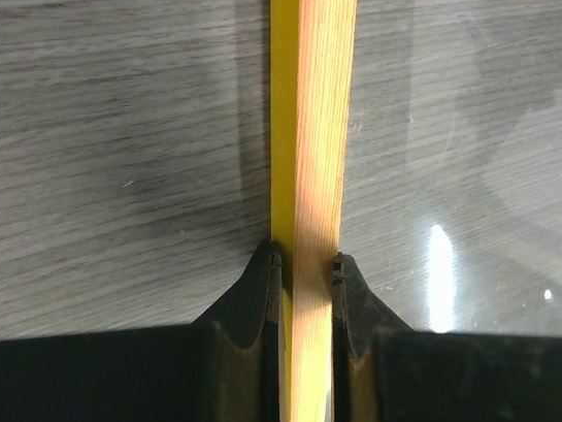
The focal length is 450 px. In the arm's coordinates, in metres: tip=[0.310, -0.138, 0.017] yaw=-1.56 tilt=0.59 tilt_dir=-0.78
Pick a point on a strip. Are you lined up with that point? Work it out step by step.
Strip: pixel (317, 112)
Going straight down, the gripper lands at: (313, 261)
Error right in the image ≈ -0.001 m
Error up in the image ≈ 0.052 m
Image right, in the arm's axes = (cos(yaw), sin(yaw)) = (cos(-1.56), sin(-1.56)) = (0.011, -1.000)
Image up, in the arm's axes = (-sin(yaw), cos(yaw)) = (1.000, 0.011)
Move = error right × image right + error up × image up = -0.001 × (0.011, -1.000) + 0.052 × (1.000, 0.011) = (0.052, 0.002) m
Target = tip + move = (0.310, -0.138) + (0.052, 0.002) = (0.362, -0.136) m
Length of the move = √(0.052² + 0.002²) = 0.052 m
Lined up (within 0.02 m)? 0.052 ≥ 0.02, so no
